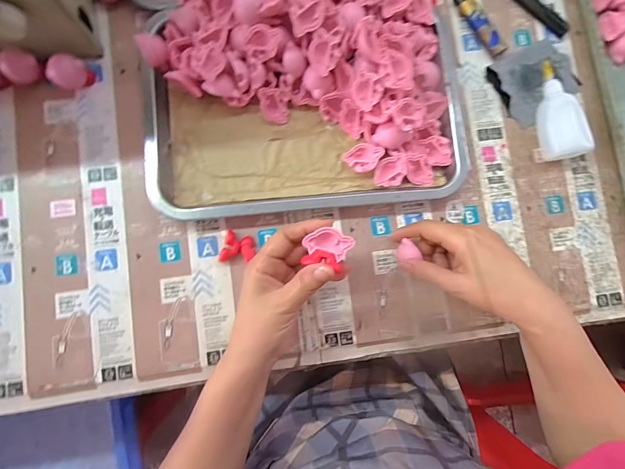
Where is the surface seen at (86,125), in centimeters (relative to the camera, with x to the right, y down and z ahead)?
(-22.2, -10.8, 31.6)

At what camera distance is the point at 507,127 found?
1.154ft

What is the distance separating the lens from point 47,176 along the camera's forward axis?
0.311 meters

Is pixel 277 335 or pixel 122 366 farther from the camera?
pixel 122 366

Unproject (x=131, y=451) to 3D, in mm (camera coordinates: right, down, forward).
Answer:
(-287, 345, 512)

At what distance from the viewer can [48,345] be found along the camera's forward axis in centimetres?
29.8

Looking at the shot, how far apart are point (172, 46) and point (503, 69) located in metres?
0.339

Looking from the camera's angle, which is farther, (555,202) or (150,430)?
(150,430)

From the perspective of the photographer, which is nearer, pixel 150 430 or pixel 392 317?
pixel 392 317

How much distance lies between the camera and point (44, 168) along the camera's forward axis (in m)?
0.311

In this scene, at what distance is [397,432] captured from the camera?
0.908ft

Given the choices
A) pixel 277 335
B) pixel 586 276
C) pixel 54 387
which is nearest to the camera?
pixel 277 335

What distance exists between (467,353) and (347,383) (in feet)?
2.588

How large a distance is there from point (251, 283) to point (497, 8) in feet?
1.340

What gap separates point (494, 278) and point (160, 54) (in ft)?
1.200

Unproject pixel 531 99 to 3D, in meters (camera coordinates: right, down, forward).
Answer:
(0.242, -0.149, 0.354)

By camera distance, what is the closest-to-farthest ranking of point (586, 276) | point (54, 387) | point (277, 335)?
point (277, 335), point (54, 387), point (586, 276)

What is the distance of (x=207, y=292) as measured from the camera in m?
0.313

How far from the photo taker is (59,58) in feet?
0.976

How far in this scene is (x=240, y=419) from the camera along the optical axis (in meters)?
0.263

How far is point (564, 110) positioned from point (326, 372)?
15.28 inches

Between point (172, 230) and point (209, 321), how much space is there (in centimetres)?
9.6

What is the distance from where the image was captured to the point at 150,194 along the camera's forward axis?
0.298 m
